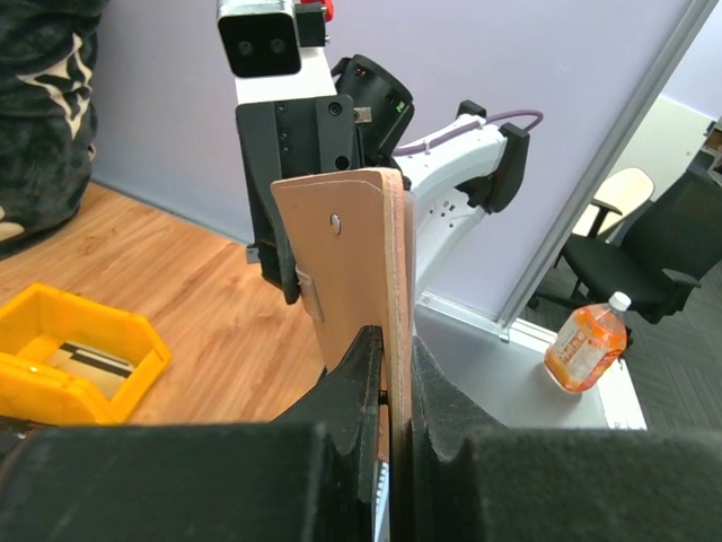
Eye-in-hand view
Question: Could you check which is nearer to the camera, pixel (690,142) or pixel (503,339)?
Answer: pixel (503,339)

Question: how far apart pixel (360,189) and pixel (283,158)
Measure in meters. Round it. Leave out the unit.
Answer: 0.16

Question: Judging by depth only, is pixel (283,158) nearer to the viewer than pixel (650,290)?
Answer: Yep

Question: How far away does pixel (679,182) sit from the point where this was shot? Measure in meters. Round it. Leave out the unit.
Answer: 2.44

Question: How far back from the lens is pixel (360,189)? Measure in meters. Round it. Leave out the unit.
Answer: 0.13

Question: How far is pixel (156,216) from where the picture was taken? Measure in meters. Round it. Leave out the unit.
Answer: 0.94

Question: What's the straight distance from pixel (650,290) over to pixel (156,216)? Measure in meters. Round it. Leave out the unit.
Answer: 2.21

